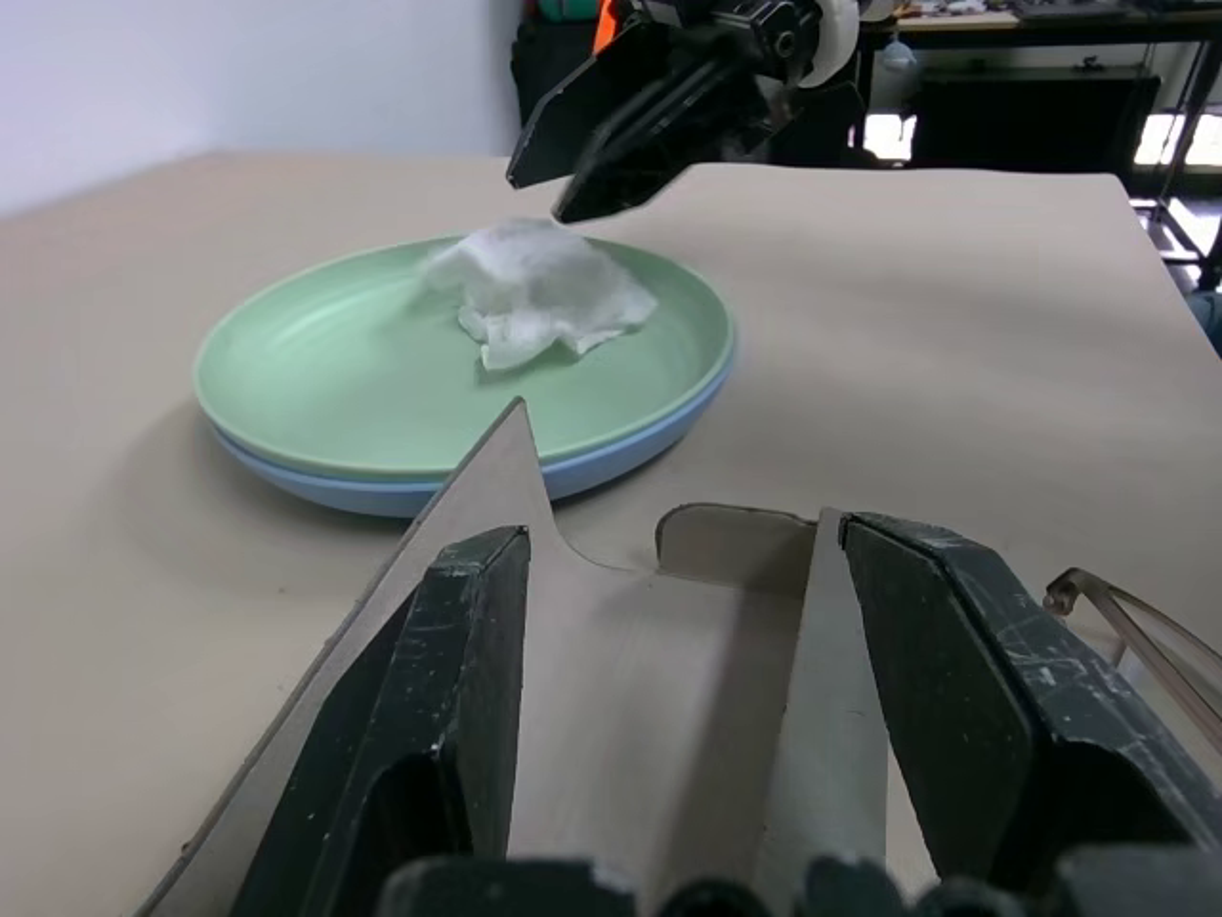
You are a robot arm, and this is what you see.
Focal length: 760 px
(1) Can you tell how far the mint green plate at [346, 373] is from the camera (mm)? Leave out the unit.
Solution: 300
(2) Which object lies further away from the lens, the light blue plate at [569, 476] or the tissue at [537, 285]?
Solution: tissue
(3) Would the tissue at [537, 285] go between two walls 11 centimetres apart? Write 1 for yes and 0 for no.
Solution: 1
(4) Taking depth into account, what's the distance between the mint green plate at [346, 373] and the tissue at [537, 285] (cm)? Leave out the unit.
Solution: 8.4
